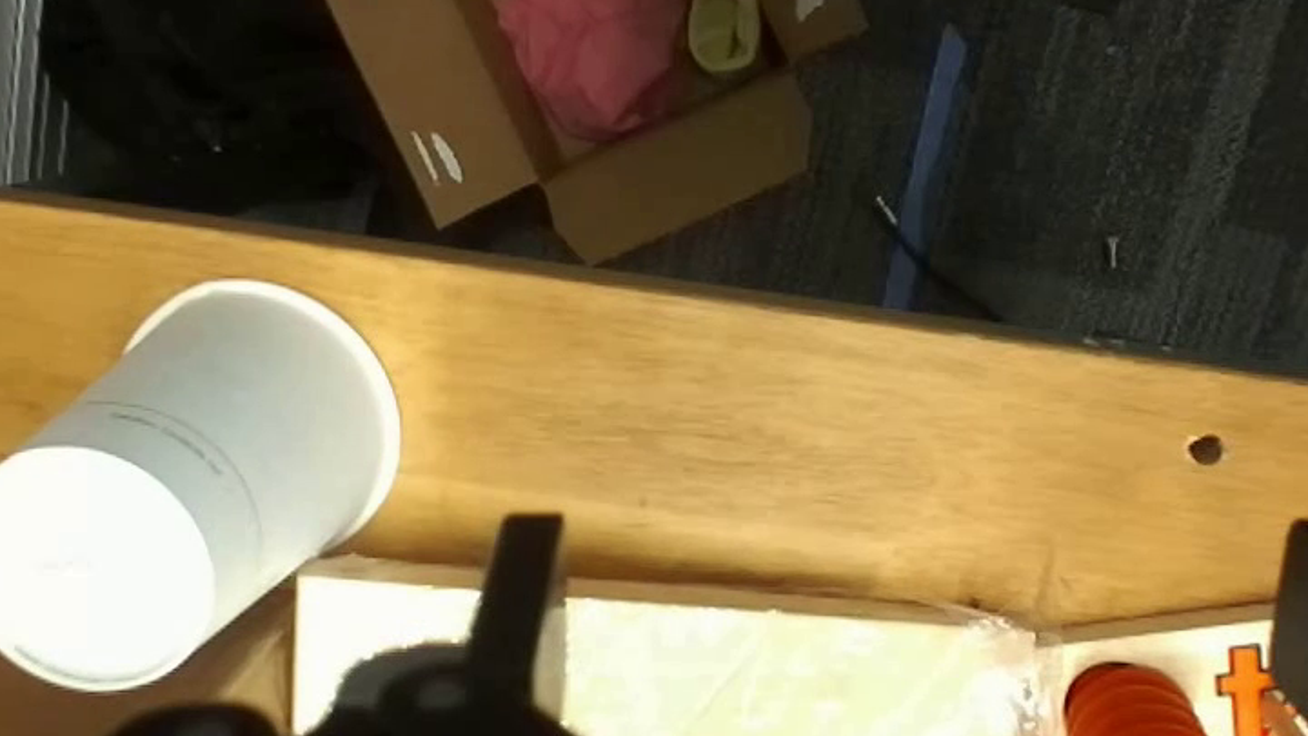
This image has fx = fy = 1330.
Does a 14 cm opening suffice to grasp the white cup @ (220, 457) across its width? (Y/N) Y.
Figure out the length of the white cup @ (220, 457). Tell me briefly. Approximately 13 cm.
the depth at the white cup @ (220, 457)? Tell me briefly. 31 cm or so.
